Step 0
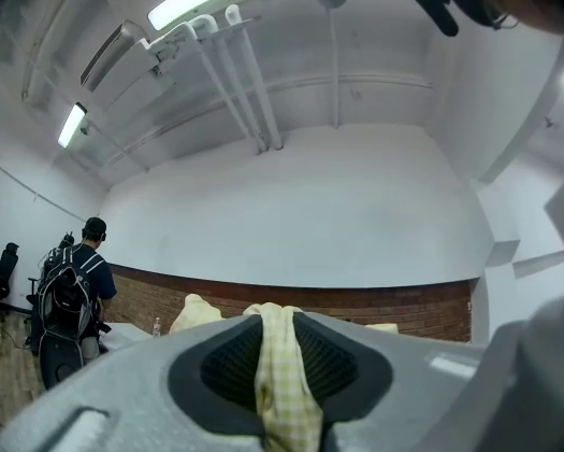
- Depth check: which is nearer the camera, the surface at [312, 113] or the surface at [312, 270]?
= surface at [312, 270]
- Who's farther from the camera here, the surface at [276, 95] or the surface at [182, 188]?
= surface at [182, 188]
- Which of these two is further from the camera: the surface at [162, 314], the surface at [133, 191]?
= surface at [133, 191]
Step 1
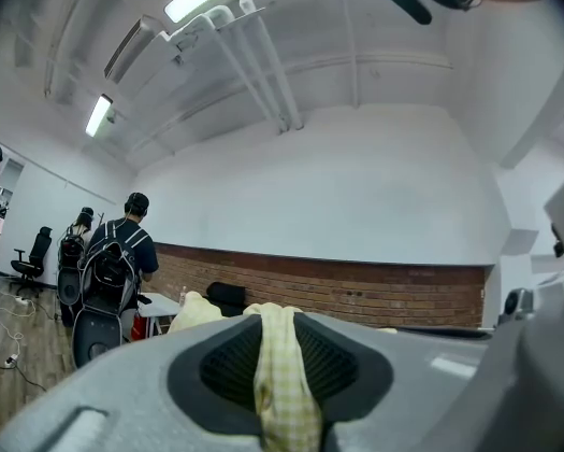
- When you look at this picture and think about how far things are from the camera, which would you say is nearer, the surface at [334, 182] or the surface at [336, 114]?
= surface at [334, 182]
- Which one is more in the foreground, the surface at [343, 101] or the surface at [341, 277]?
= surface at [341, 277]
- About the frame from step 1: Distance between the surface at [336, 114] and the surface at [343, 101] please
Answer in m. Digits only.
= 0.21
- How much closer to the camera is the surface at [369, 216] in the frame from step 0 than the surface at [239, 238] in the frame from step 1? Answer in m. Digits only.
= 0.30
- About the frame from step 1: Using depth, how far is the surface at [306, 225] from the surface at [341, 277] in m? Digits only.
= 0.48
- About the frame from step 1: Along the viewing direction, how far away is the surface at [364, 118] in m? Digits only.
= 1.43
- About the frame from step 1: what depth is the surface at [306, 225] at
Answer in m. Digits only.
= 1.27
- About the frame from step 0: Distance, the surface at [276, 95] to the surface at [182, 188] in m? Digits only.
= 1.52
